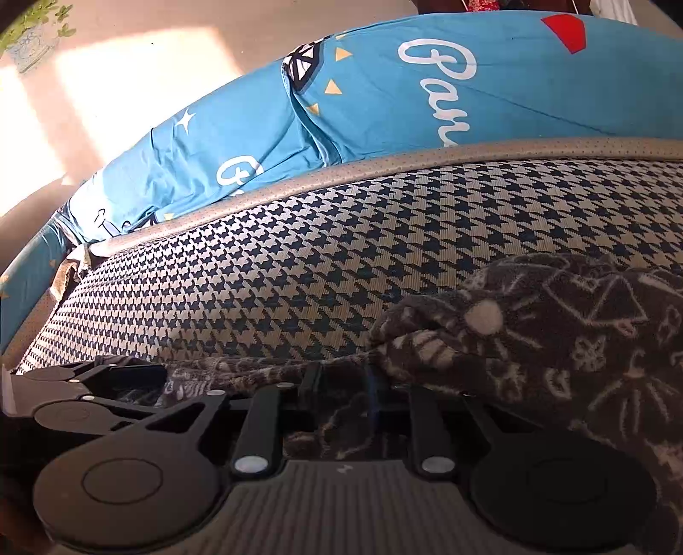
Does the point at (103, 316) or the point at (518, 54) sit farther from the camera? The point at (103, 316)
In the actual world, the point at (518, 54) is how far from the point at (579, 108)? Approx. 8.9 centimetres
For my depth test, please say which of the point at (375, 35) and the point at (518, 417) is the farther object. The point at (375, 35)
